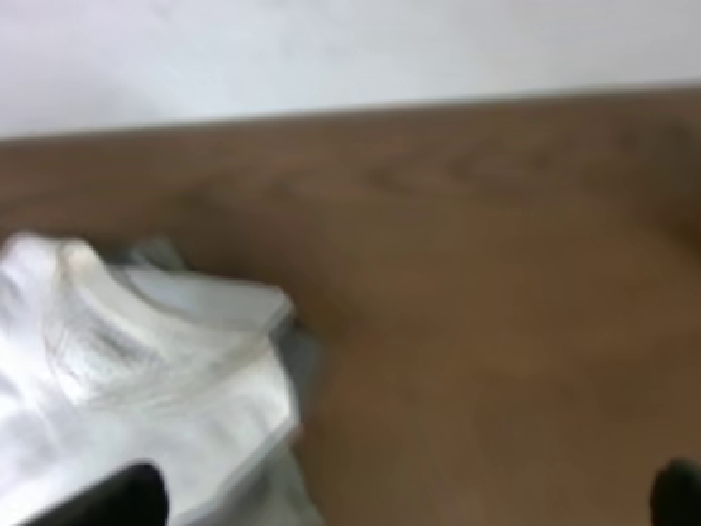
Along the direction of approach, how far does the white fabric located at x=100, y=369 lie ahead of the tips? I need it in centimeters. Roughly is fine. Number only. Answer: 22
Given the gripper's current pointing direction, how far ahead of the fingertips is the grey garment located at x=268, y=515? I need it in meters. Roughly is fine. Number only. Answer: 0.22
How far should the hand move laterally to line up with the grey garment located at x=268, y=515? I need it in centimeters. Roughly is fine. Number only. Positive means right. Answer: -11
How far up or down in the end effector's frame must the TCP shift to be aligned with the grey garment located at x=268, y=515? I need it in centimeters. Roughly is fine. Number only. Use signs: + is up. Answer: -25
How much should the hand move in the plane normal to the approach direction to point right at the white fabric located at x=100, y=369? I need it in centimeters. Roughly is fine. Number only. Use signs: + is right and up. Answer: [-20, -12]
